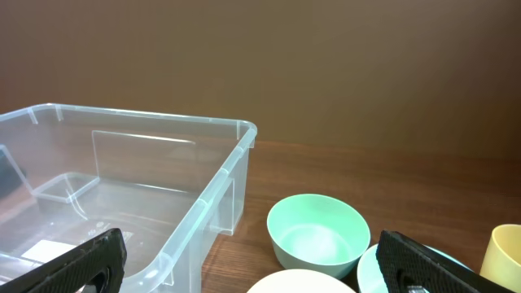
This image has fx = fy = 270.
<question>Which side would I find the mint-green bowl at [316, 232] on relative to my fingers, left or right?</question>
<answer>right</answer>
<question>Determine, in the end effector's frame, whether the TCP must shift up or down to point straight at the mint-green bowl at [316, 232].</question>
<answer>down</answer>
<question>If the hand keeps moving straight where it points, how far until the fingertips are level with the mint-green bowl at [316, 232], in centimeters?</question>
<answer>about 20.5 centimeters</answer>
